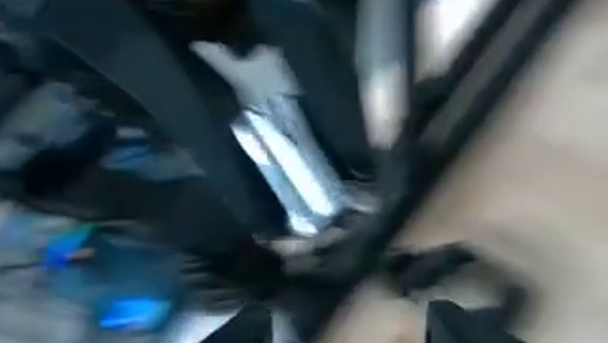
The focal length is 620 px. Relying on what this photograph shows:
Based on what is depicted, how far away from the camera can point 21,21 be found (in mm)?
154

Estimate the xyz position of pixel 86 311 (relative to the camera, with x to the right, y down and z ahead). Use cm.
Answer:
(-84.3, 54.3, 233.0)

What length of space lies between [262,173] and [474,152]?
1.281 ft

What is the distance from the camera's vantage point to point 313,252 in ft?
1.727

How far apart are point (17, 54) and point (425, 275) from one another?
319 mm

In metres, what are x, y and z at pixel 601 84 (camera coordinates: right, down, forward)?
(0.205, -0.059, 0.427)

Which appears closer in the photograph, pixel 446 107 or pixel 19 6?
pixel 19 6

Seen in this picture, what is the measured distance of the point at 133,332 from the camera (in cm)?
240.3

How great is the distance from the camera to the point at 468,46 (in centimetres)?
52.7

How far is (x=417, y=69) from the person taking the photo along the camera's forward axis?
0.465 meters

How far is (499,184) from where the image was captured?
452 mm

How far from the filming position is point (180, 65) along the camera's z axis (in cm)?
14.0

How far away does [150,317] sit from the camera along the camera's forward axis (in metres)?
2.370

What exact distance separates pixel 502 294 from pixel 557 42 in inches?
8.44

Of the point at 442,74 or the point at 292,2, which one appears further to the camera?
the point at 442,74

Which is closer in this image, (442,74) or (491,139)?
(491,139)

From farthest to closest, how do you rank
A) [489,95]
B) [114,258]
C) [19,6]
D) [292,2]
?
[114,258]
[489,95]
[19,6]
[292,2]

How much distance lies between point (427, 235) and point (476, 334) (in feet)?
1.309

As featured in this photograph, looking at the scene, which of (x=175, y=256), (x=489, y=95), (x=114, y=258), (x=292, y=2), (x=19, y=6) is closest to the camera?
(x=292, y=2)

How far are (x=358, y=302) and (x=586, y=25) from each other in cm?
27.4

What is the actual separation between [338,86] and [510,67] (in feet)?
1.321

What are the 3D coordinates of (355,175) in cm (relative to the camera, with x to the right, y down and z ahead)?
(1.0, 0.1, 12.0)

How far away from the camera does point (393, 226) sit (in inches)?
19.48
